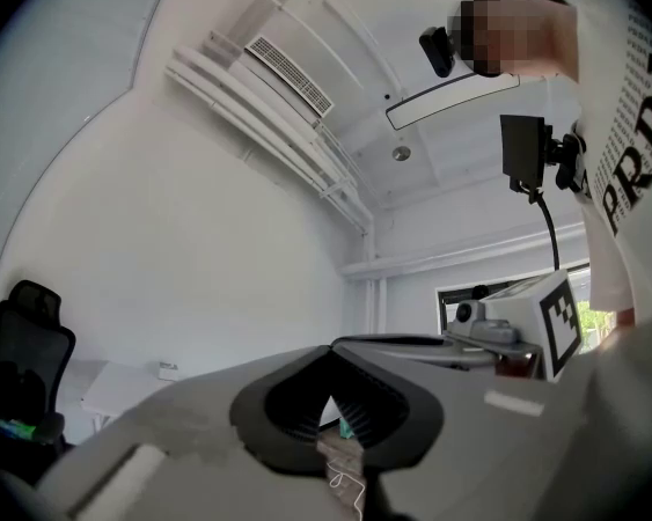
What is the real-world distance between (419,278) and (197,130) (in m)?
2.988

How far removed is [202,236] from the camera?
119.4 centimetres

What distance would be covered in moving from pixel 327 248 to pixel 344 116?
1.652 meters

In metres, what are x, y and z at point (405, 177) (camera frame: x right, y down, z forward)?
(1.200, -1.234, 2.329)

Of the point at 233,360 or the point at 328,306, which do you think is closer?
the point at 233,360

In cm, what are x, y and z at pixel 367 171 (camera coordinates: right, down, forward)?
(61.4, -129.7, 234.9)

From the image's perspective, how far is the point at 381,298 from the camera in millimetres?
2187

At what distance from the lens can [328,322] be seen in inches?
82.29

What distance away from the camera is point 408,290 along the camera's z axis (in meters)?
2.130

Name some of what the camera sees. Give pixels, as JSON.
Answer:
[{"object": "tissue box", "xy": [168, 369]}]

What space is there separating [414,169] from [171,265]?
295.8 centimetres

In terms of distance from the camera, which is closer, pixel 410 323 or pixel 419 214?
pixel 410 323

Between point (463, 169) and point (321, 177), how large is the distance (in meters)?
2.079

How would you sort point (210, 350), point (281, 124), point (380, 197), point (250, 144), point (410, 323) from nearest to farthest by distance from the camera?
point (210, 350), point (281, 124), point (250, 144), point (410, 323), point (380, 197)

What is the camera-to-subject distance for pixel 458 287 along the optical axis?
1.819m

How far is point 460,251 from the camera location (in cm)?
153.1

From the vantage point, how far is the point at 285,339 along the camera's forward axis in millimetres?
1601

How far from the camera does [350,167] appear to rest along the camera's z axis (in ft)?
6.756
